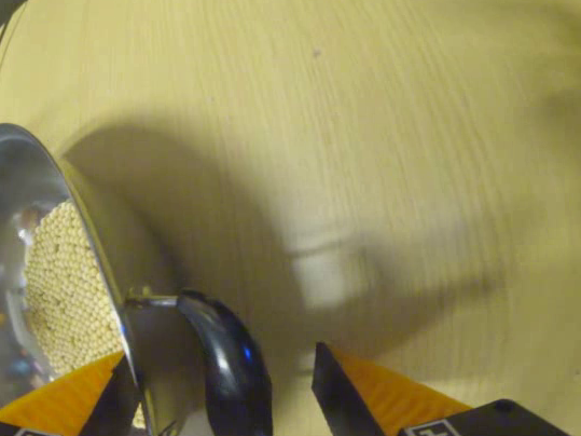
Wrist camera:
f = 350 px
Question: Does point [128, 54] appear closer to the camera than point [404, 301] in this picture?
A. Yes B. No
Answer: B. No

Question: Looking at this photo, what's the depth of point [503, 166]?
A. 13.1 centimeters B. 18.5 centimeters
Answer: A. 13.1 centimeters

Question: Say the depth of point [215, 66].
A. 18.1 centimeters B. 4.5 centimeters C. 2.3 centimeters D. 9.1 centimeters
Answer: A. 18.1 centimeters

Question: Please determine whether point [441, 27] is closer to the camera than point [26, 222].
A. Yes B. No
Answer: A. Yes

